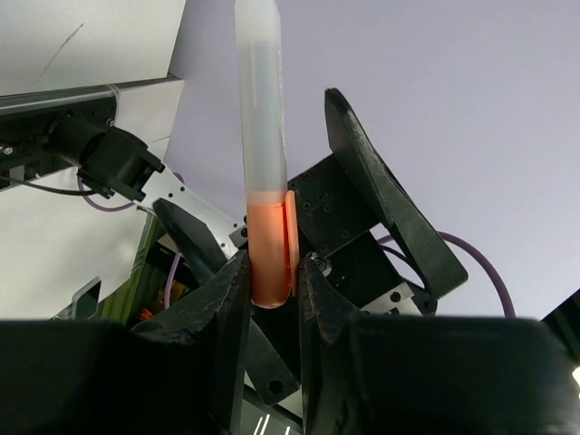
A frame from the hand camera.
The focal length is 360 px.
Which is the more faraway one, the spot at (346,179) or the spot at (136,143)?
spot at (136,143)

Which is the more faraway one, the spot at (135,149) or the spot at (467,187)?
spot at (467,187)

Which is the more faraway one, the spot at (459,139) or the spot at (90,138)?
spot at (459,139)

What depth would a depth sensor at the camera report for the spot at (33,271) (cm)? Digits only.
61.4

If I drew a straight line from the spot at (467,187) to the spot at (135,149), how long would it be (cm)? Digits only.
55.2

